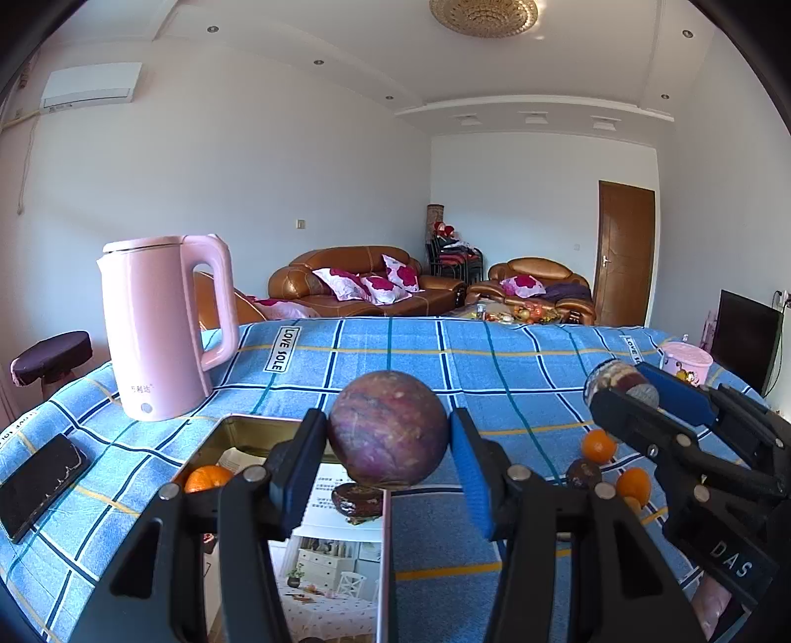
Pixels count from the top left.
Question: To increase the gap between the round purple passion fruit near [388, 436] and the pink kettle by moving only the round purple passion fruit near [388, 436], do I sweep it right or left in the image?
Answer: Right.

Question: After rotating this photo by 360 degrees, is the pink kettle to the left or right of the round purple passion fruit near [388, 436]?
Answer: Left.

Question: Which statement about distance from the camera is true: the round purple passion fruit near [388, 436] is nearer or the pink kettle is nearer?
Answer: The round purple passion fruit is nearer.

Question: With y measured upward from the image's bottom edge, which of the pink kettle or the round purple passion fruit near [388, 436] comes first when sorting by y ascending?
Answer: The round purple passion fruit.

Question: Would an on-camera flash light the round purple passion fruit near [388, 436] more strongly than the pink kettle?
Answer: Yes.

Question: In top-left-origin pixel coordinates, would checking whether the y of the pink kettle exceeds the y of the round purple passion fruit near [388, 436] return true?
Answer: No.

